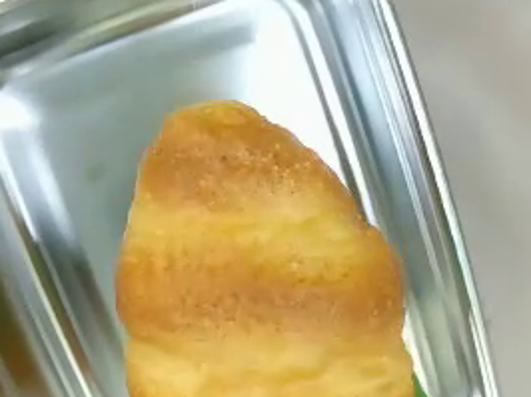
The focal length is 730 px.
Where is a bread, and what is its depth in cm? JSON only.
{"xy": [260, 298], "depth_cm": 10.2}
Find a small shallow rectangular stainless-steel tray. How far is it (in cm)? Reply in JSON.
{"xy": [16, 118], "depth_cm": 20.9}
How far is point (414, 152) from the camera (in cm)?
16.6
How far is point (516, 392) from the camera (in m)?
0.23
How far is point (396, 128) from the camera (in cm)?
17.4
